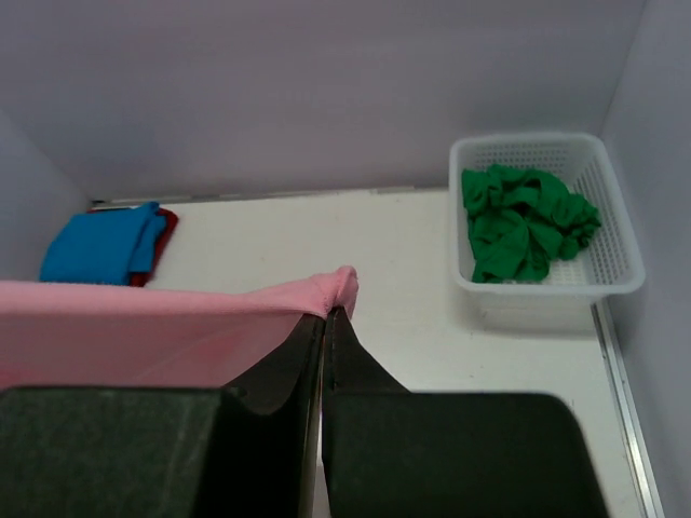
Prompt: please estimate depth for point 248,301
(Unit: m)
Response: The depth of point 248,301 is 0.16 metres.

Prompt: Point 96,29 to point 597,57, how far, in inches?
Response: The distance from point 96,29 to point 597,57 is 32 inches.

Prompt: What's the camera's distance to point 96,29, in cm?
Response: The depth of point 96,29 is 71 centimetres.

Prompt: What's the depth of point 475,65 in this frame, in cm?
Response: Relative to the camera, point 475,65 sits at a depth of 69 centimetres.

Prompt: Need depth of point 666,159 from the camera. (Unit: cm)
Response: Along the camera's viewing axis, point 666,159 is 54 centimetres out.

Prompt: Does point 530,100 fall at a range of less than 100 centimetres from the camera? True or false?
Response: true

